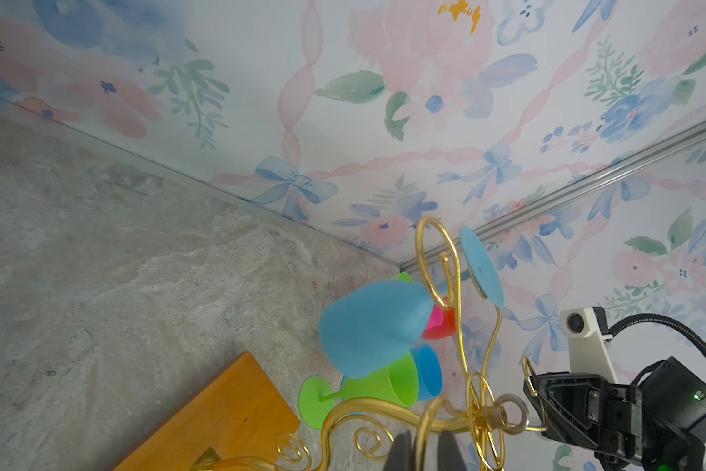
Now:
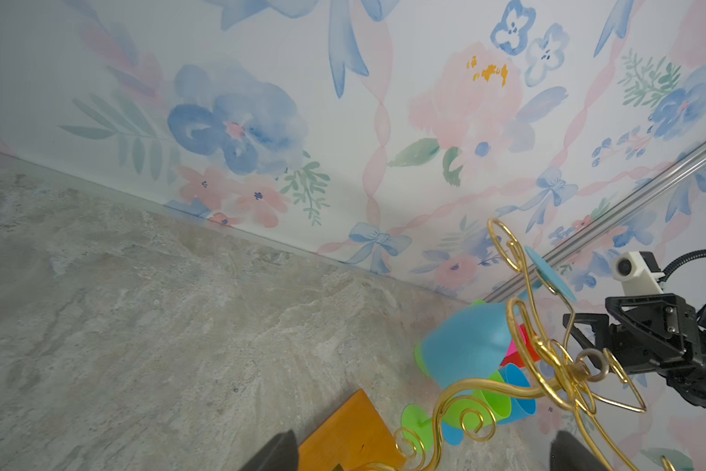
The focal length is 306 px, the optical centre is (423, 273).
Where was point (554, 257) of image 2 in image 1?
[485, 232]
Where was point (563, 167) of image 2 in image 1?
[512, 145]
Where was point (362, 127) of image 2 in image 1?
[281, 29]
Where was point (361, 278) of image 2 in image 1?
[269, 224]
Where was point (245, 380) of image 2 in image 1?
[71, 358]
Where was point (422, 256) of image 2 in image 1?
[348, 209]
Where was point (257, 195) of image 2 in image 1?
[107, 87]
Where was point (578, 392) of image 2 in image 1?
[488, 444]
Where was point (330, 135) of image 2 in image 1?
[230, 28]
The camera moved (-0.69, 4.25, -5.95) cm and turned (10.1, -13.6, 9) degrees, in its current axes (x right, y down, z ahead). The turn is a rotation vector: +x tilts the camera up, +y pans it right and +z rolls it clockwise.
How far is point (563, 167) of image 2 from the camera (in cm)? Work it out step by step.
Same point in image 1: (512, 145)
Lens distortion: small, but non-square pixels can throw off triangulation
Depth by eye ~ 64.6 cm
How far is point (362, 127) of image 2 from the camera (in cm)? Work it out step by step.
Same point in image 1: (281, 29)
Lens distortion: small, but non-square pixels can throw off triangulation
Depth by eye ~ 44.5 cm
